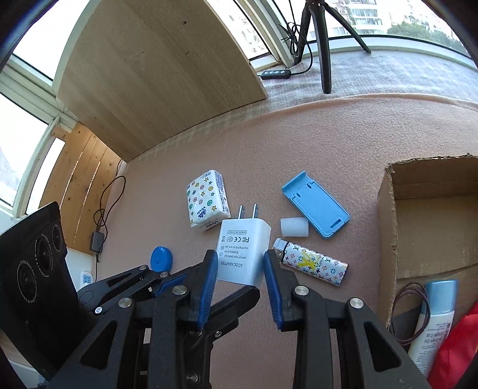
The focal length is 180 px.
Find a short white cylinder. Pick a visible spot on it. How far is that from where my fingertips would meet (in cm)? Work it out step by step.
Where the fingertips would meet: at (241, 258), depth ~ 12.9 cm
Short white cylinder: at (294, 226), depth ~ 18.3 cm
Ahead = object depth - fingertip depth = 18.3 - 12.9 = 5.4 cm
Right of the fingertips ~ 5.5 cm
Down from the fingertips ~ -1.7 cm
Straight-line distance = sqrt(ahead**2 + right**2 + down**2) = sqrt(5.4**2 + 5.5**2 + (-1.7)**2) = 7.9 cm
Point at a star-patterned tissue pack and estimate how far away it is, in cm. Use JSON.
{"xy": [208, 199], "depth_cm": 23.6}
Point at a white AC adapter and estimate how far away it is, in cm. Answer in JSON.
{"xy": [243, 248], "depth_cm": 12.1}
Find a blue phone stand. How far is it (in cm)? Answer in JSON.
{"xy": [315, 206], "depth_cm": 18.2}
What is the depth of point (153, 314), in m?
0.059
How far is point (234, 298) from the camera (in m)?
0.098
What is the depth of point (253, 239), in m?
0.121
